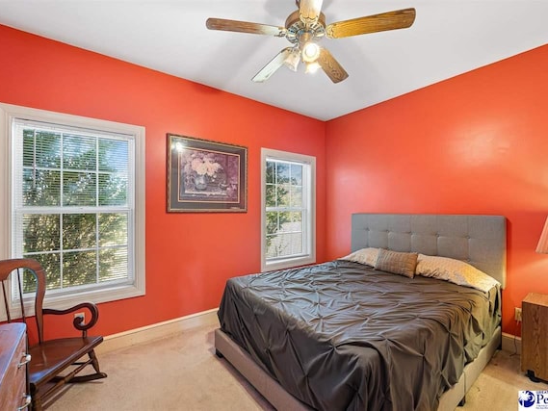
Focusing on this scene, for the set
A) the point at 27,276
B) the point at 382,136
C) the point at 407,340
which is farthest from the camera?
the point at 382,136

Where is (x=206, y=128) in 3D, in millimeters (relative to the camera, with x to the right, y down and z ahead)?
(-783, -894, 3070)

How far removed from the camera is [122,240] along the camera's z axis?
264cm

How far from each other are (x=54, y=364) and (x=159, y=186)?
1.64 metres

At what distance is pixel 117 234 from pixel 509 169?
382 centimetres

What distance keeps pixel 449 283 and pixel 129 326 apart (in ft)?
9.93

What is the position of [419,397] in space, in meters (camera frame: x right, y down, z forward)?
(0.73, 0.96, 1.34)

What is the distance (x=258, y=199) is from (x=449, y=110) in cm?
240

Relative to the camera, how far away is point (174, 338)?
8.94 ft

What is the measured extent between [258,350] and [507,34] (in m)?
3.15

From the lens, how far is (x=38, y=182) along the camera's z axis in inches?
87.4

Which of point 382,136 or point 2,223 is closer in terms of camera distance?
point 2,223

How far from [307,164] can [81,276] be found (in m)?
3.13

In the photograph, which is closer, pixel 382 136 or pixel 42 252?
pixel 42 252

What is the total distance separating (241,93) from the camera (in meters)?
3.29

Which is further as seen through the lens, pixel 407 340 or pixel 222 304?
pixel 222 304

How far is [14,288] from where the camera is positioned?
6.95ft

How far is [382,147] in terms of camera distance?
3541 mm

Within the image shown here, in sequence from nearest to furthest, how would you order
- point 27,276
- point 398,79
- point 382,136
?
point 27,276, point 398,79, point 382,136

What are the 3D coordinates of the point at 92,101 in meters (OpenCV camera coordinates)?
(-1.64, -0.94, 2.39)

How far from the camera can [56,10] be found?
1.88m

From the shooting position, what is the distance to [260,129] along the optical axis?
11.6 ft

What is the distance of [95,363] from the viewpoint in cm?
202
